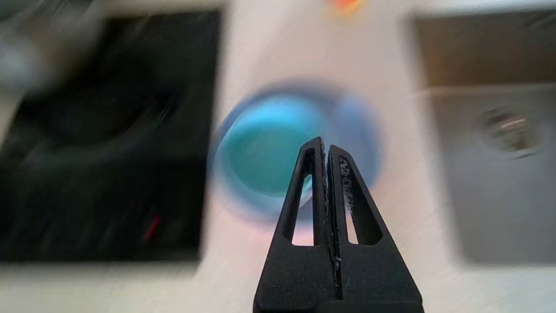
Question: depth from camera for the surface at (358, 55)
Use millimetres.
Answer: 493

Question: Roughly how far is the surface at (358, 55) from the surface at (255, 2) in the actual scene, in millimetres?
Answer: 217

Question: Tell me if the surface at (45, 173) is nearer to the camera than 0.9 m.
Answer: Yes.

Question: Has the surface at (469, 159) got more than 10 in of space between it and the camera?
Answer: Yes.

